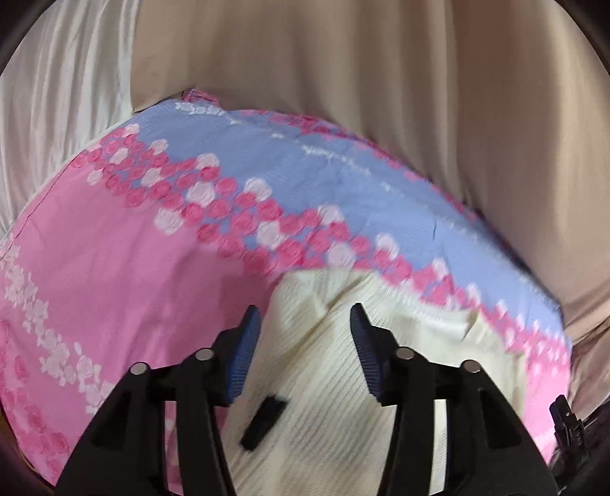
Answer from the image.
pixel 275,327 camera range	0.20 m.
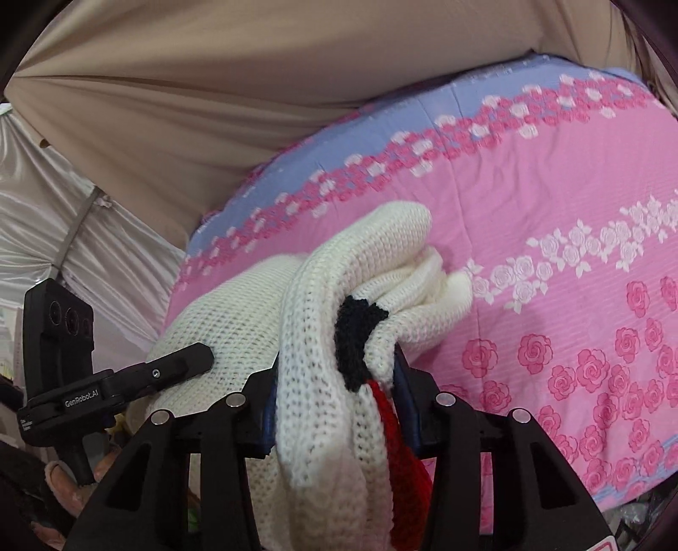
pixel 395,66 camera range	0.38 m.
